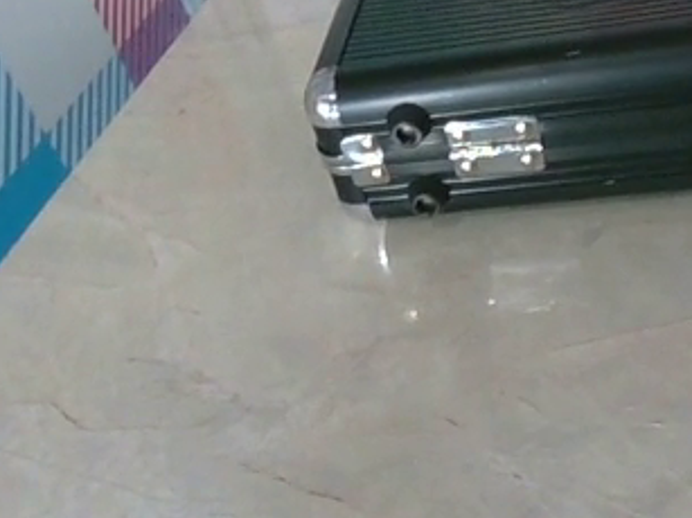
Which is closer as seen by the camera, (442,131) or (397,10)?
(442,131)

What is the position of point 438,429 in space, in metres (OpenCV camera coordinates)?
(0.028, 0.051, 0.267)

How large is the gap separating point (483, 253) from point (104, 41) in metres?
0.344

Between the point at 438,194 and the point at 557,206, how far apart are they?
0.046m

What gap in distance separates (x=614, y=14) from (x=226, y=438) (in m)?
0.189

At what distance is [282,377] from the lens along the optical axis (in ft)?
0.986

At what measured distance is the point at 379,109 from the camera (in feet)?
0.988

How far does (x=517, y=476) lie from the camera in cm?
24.7

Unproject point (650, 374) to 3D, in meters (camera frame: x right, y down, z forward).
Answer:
(0.091, 0.035, 0.259)

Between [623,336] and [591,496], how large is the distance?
5.8cm

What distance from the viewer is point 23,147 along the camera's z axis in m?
0.498

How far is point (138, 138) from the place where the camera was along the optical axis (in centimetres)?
45.1

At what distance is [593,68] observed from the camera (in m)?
0.278

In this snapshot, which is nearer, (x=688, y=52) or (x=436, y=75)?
(x=688, y=52)

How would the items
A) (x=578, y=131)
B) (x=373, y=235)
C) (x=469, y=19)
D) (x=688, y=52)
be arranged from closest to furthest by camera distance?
(x=688, y=52)
(x=578, y=131)
(x=469, y=19)
(x=373, y=235)

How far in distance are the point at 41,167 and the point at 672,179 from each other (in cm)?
35.5

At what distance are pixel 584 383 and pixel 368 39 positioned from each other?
14.6cm

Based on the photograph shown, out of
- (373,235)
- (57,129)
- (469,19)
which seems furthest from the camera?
(57,129)

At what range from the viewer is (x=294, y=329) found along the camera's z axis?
1.037ft

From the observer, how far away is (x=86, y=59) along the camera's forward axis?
21.53 inches

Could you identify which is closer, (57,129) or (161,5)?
(57,129)

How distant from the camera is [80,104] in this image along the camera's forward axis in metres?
0.541

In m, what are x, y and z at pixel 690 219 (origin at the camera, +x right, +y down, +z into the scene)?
(0.120, -0.014, 0.301)
